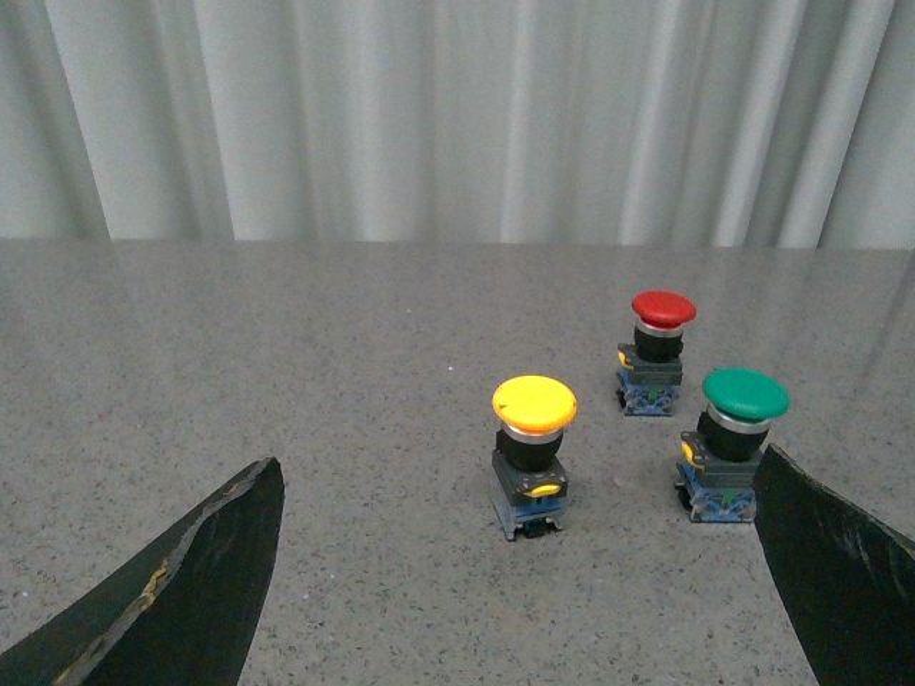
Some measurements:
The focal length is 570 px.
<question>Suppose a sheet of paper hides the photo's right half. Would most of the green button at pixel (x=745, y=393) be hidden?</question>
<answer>yes</answer>
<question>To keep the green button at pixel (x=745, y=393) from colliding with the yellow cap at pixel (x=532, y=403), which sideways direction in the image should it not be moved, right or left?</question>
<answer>left</answer>
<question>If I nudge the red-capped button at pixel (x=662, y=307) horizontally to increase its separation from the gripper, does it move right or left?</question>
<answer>right</answer>
